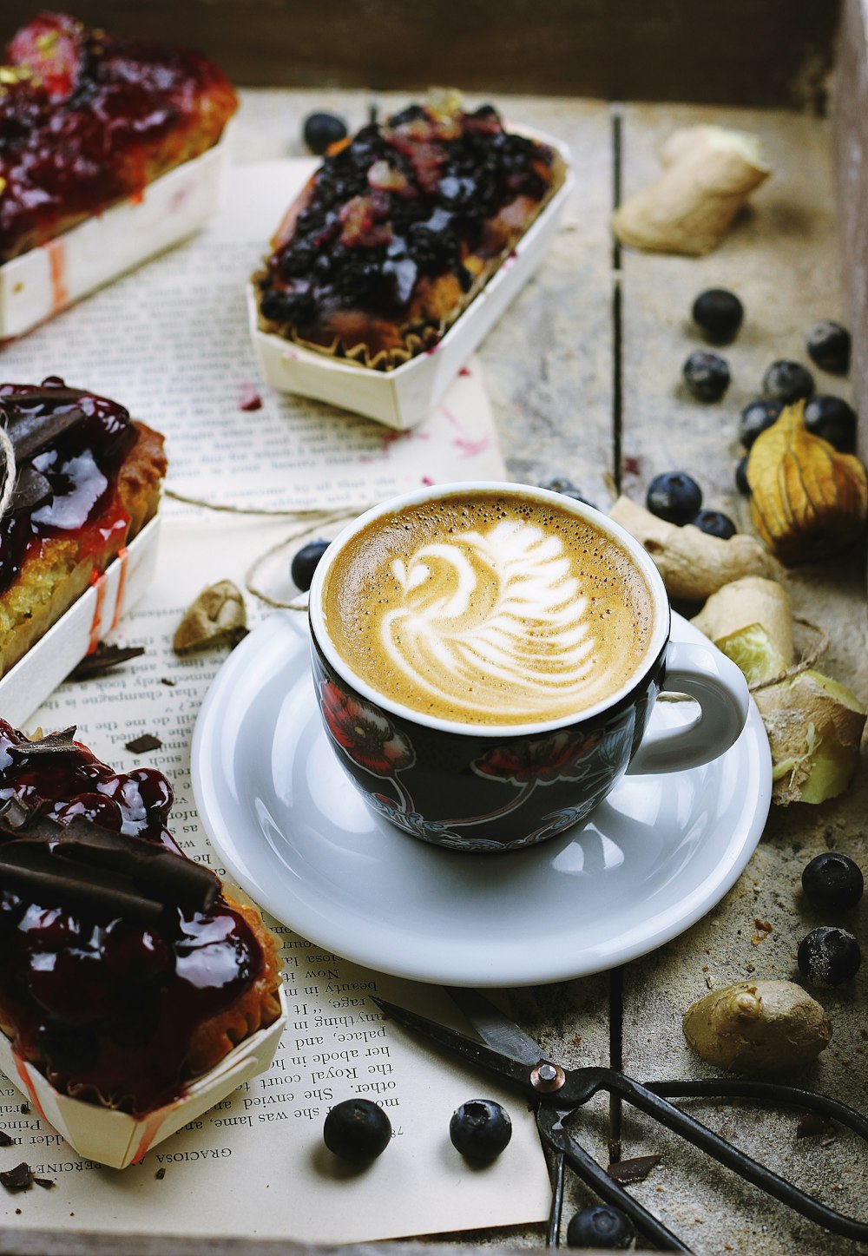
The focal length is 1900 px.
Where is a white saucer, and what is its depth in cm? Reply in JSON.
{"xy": [438, 888], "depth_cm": 46.5}
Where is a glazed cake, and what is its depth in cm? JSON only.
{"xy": [402, 231], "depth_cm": 63.1}
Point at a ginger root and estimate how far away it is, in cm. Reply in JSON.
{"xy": [691, 553], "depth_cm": 56.2}
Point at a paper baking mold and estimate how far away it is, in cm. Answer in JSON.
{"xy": [429, 365], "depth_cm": 61.9}
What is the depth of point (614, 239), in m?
0.736
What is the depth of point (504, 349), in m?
0.678
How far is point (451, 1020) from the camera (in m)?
0.461
